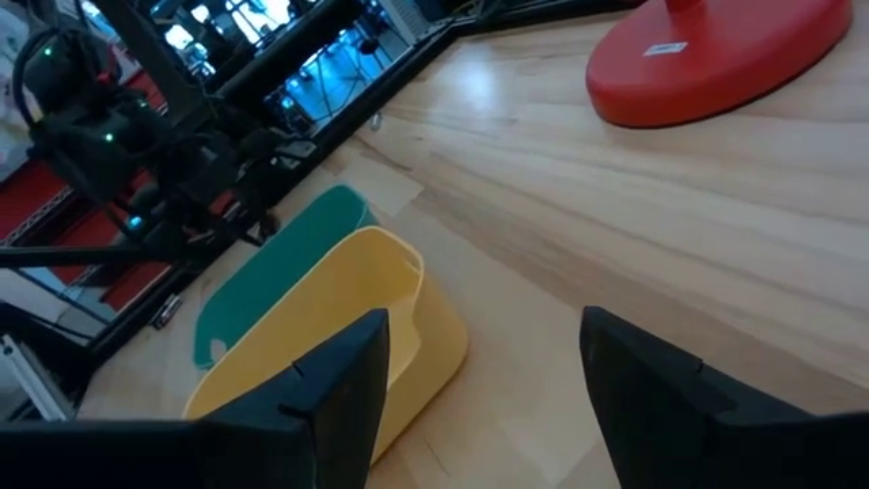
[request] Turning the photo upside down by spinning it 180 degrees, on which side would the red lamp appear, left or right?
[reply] Left
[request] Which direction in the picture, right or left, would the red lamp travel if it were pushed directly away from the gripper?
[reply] Right
